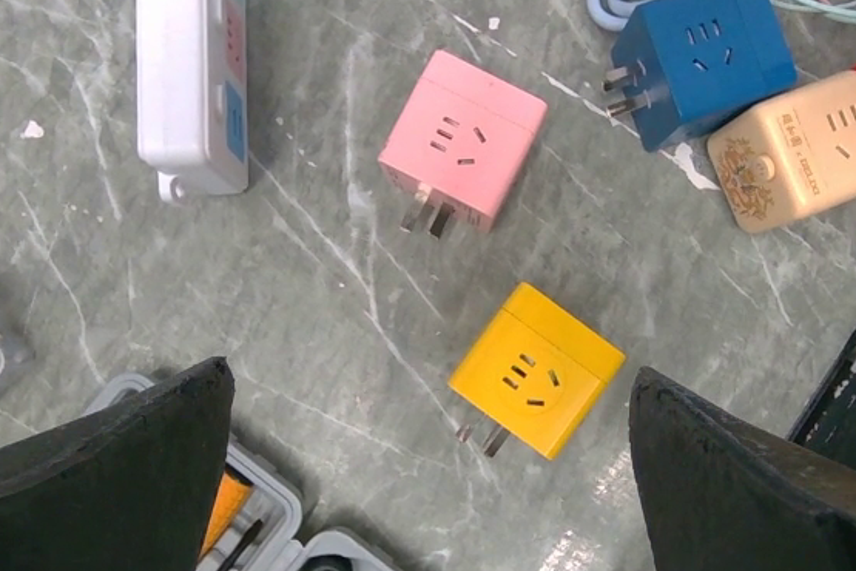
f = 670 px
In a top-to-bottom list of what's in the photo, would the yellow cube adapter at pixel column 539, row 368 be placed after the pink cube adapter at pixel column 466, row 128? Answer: yes
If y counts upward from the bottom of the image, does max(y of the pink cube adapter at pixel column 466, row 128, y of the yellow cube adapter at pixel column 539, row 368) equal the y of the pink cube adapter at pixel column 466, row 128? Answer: yes
